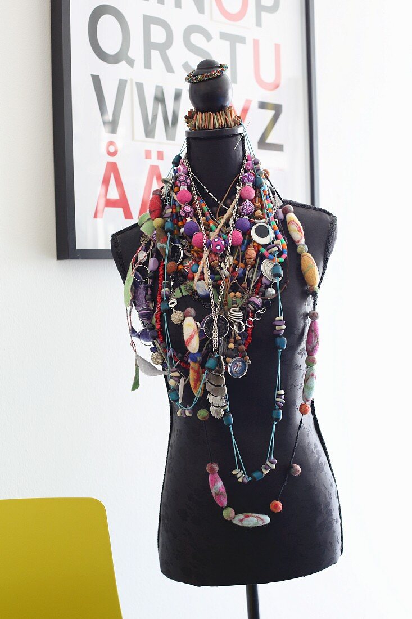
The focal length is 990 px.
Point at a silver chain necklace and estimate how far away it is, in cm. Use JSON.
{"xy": [226, 260], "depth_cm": 156.6}
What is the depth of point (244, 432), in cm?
155.9
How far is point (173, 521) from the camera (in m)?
1.580
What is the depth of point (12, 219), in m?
1.982
